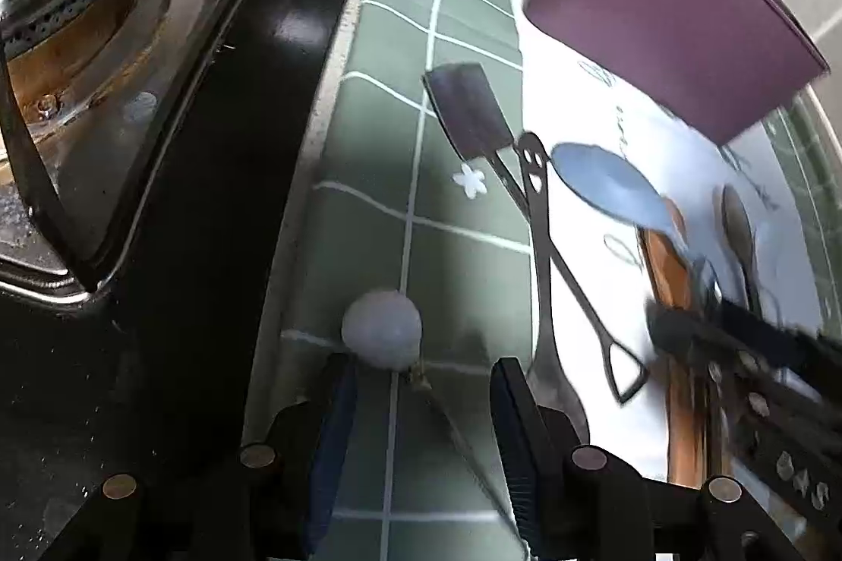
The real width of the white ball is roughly 0.9 inches.
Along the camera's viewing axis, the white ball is 4.8 inches out.
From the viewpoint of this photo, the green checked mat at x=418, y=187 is 6.3 inches away.
